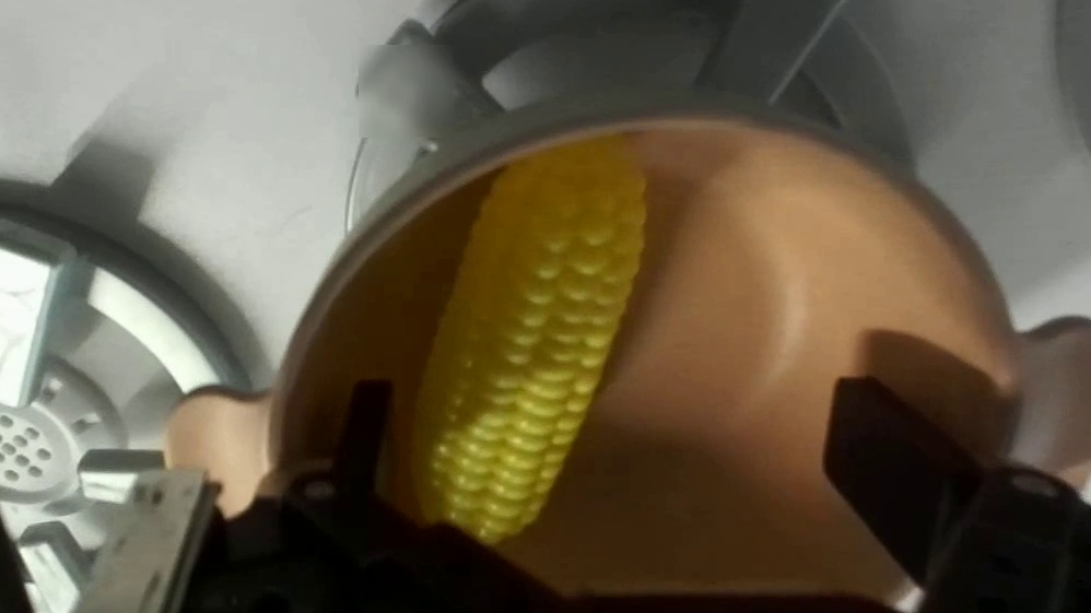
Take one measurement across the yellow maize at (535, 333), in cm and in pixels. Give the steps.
Actual size ≈ 3.0 cm
Edge pixels: (447, 302), (604, 358)
Apparent size = √((604 − 447)² + (358 − 302)²) = 167 px
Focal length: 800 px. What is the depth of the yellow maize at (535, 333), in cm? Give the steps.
Depth = focal length × actual size ÷ apparent size = 800 × 3.0 ÷ 167 = 14.4 cm
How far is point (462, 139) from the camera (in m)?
0.12
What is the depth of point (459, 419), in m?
0.15
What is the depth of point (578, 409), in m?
0.15
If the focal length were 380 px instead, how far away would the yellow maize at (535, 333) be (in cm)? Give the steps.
Depth = focal length × actual size ÷ apparent size = 380 × 3.0 ÷ 167 = 6.8 cm
